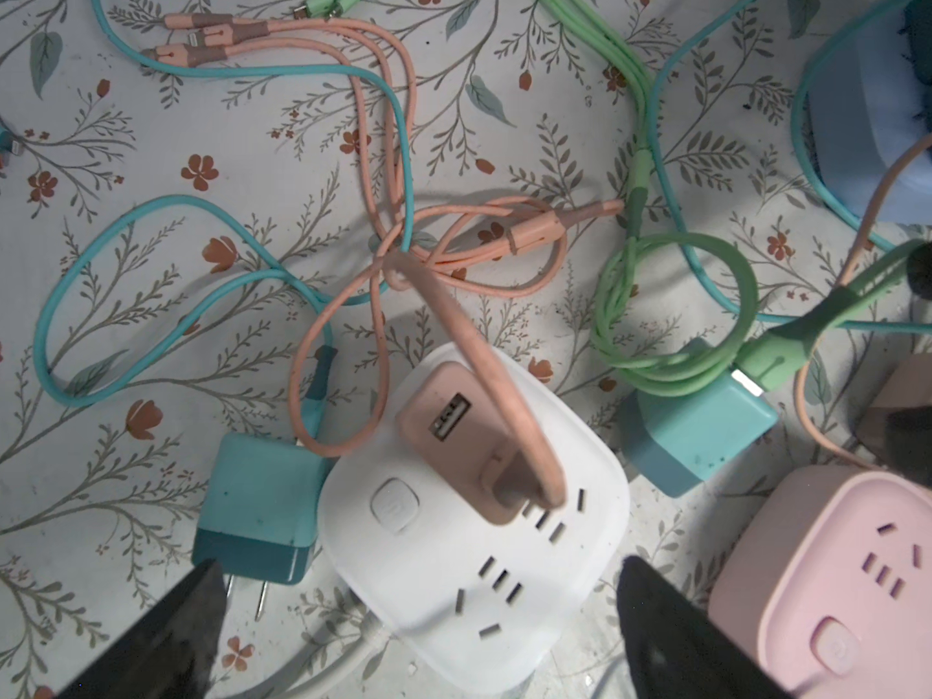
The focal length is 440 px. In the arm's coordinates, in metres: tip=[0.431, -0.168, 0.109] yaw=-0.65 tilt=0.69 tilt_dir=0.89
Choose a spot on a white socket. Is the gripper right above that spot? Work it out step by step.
White socket: at (423, 605)
Going straight down, the gripper lands at: (410, 528)
Gap right in the image ≈ 0.005 m
Gap up in the image ≈ -0.024 m
Image right, in the arm's axes = (cos(yaw), sin(yaw)) = (cos(-0.65), sin(-0.65)) = (0.796, -0.605)
Image up, in the arm's axes = (-sin(yaw), cos(yaw)) = (0.605, 0.796)
Move = gap right · image right + gap up · image up = 0.005 · (0.796, -0.605) + (-0.024) · (0.605, 0.796) = (-0.011, -0.022) m
Target = tip + move = (0.431, -0.168) + (-0.011, -0.022) = (0.420, -0.190) m
Distance to move = √((-0.011)² + (-0.022)²) = 0.025 m
Lined up (within 0.02 m)? 0.025 ≥ 0.02, so no
